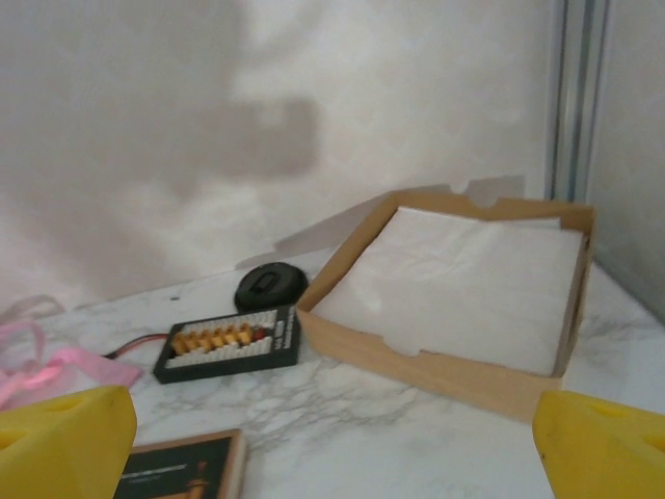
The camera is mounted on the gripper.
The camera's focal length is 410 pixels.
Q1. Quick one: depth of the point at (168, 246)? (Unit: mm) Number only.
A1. 511

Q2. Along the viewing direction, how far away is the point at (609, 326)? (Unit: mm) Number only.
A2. 335

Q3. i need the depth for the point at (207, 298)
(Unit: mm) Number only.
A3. 499

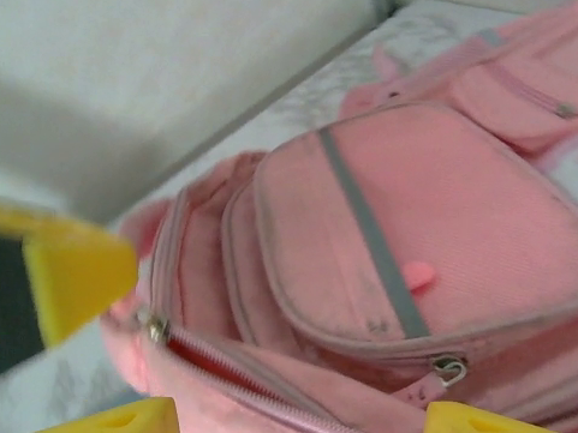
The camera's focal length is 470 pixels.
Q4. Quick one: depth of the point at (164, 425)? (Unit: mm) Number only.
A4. 79

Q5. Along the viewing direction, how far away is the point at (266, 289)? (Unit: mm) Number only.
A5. 243

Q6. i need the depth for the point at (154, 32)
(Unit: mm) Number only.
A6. 576

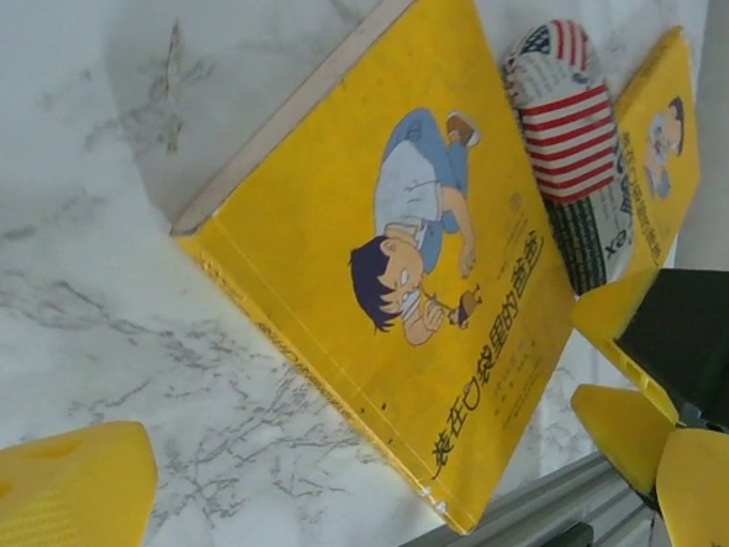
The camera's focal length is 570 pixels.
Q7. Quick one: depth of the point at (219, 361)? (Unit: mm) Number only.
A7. 172

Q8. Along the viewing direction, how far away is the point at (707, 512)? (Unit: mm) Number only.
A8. 77

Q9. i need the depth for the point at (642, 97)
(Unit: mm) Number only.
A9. 383

